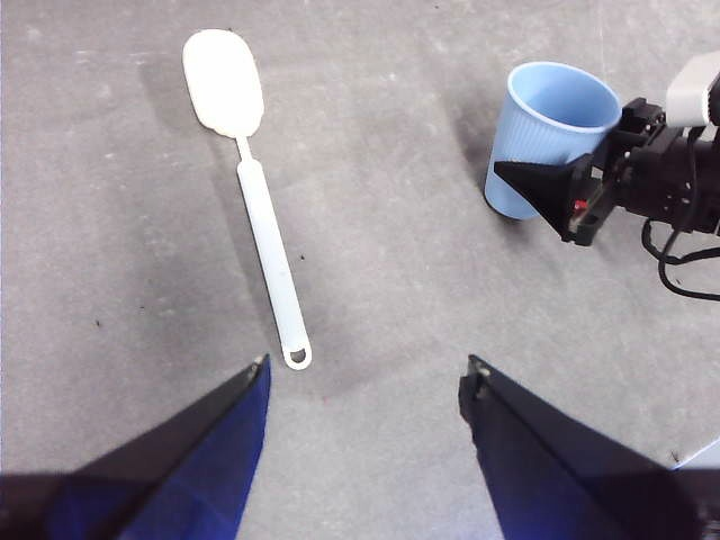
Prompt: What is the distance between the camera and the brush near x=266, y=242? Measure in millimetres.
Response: Estimated at 379 millimetres.

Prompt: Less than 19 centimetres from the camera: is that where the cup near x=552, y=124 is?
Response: No.

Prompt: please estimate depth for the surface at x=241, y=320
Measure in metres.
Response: 0.363 metres.

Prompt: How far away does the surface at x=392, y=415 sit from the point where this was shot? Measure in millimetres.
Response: The depth is 359 millimetres.

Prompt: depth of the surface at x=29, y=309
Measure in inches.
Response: 13.2 inches, roughly.

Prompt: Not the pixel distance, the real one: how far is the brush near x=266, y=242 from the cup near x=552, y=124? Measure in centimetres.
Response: Around 22.1 centimetres.

